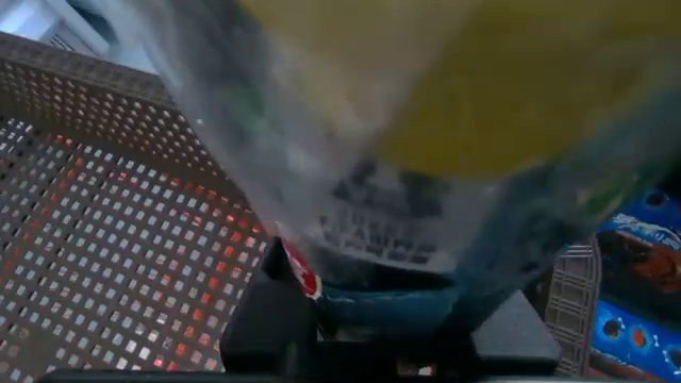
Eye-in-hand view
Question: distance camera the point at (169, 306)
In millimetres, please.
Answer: 230 millimetres

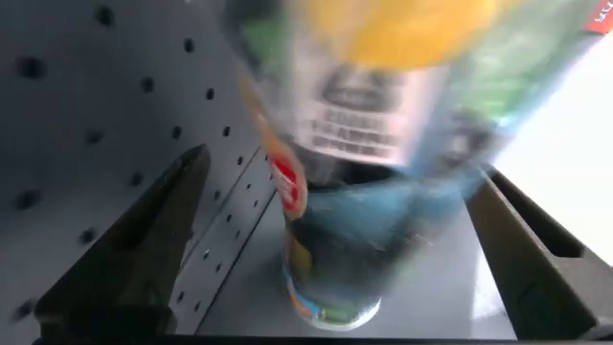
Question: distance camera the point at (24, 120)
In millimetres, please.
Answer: 84 millimetres

